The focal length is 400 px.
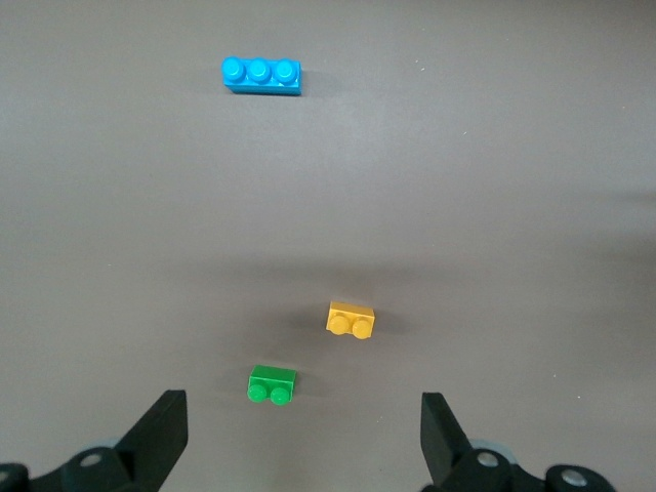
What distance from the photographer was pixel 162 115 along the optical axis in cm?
53.3

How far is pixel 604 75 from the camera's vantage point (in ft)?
1.71

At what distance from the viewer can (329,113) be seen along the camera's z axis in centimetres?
53.3

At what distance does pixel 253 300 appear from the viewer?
576 mm

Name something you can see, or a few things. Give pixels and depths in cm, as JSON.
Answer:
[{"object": "blue three-stud brick", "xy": [262, 74], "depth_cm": 47.8}, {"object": "yellow block", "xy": [351, 320], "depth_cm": 53.9}, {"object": "green two-stud brick", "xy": [273, 384], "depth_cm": 55.5}]

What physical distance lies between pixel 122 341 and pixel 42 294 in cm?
13.3

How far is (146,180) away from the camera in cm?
54.7

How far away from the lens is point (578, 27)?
0.51 metres

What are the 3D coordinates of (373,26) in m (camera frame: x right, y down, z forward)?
(0.055, -0.292, 0.514)

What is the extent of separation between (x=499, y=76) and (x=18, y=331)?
77.5 centimetres

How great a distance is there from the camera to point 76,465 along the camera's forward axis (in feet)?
0.34

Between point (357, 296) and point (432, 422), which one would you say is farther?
point (357, 296)

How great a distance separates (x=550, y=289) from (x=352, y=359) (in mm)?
306

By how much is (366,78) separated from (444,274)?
28.9 centimetres

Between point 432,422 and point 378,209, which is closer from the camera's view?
point 432,422

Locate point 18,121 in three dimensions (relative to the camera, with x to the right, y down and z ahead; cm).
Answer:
(-42.3, -17.5, 53.4)

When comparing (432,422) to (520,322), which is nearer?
(432,422)

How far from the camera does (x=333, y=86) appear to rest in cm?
52.7
